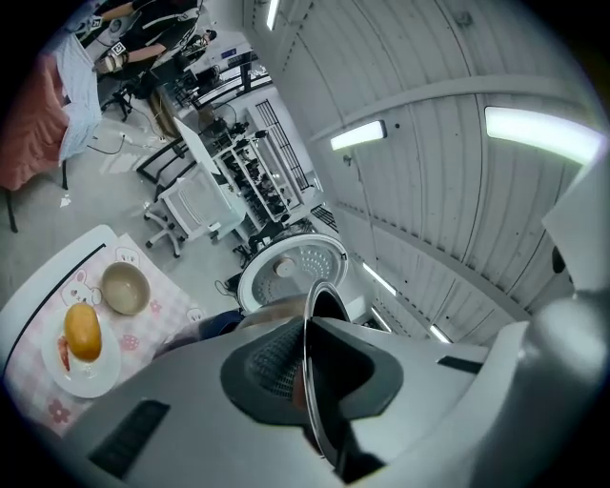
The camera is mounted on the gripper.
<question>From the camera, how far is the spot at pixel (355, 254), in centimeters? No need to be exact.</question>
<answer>Approx. 437 cm.</answer>
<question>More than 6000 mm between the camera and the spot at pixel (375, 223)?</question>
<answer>No.</answer>
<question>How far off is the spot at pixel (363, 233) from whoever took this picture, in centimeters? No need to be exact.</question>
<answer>Approx. 342 cm.</answer>
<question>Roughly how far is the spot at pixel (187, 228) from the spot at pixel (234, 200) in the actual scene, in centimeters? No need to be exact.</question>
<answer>Approx. 126 cm.</answer>
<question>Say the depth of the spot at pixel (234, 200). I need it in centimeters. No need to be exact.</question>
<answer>Approx. 213 cm.</answer>
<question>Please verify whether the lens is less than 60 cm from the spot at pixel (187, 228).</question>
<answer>No.</answer>
